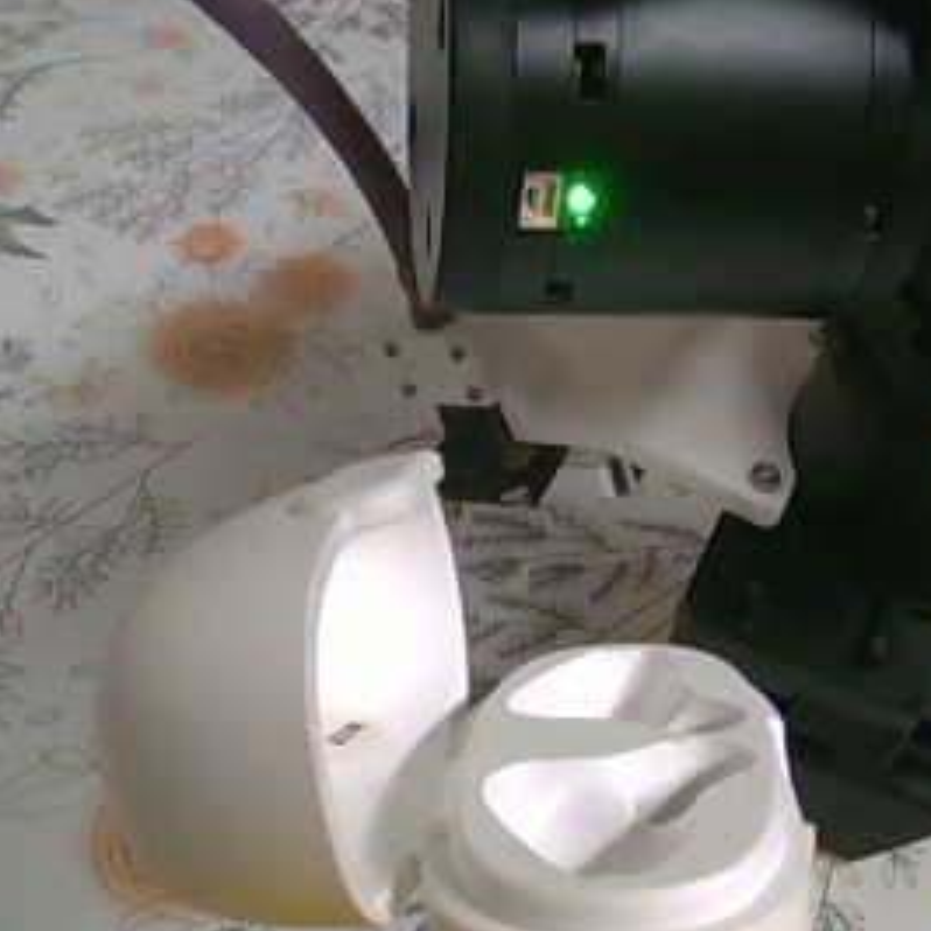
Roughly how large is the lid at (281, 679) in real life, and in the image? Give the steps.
True size: about 2.2 cm
Endpoints: (269, 502), (298, 924)
Size in the image = sqrt((298 - 269)^2 + (924 - 502)^2) = 423 px
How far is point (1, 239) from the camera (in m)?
0.440
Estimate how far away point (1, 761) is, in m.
0.305
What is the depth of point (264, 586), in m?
0.065
